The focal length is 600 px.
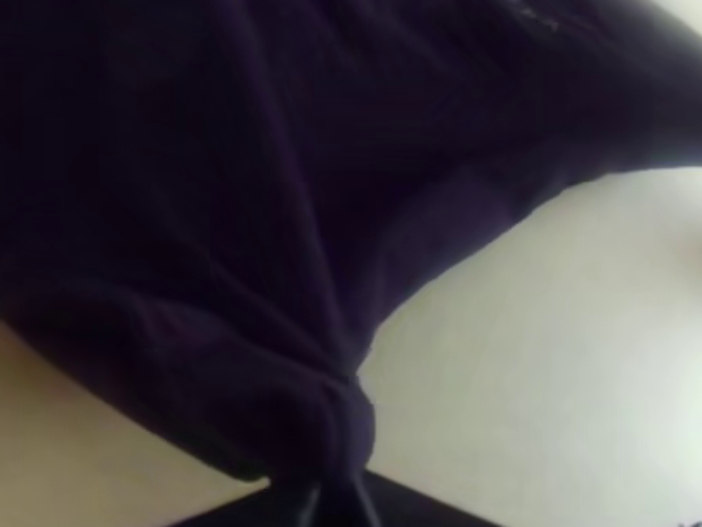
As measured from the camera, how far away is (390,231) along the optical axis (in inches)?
10.42

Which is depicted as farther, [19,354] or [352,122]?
[352,122]

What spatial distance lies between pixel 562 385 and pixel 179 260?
0.200m

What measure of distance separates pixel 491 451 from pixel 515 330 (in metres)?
0.064

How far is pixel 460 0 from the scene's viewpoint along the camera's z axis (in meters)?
0.346

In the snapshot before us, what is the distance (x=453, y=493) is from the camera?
246 mm

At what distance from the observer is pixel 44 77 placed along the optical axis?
0.222 metres

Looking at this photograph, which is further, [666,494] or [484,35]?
[484,35]

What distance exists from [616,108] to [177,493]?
31.9 cm

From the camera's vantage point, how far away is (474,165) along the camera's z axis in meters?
0.299

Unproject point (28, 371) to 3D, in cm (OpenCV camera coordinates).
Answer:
(-12.2, 3.9, 20.1)

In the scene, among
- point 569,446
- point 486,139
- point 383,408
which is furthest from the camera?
point 486,139

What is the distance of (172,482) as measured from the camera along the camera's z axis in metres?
0.206

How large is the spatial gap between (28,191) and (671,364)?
0.358 m

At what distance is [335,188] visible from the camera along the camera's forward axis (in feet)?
0.893

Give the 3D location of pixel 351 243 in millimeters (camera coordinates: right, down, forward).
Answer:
(0, -9, 257)

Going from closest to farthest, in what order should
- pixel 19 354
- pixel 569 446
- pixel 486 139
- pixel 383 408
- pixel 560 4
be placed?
pixel 19 354
pixel 383 408
pixel 569 446
pixel 486 139
pixel 560 4

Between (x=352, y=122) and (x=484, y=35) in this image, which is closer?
(x=352, y=122)

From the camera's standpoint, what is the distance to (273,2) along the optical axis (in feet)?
0.983

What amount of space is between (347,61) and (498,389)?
185 millimetres

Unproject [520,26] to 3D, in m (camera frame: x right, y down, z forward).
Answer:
(0.105, -0.149, 0.342)

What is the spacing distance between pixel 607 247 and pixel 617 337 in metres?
0.057

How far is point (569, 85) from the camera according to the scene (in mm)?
334
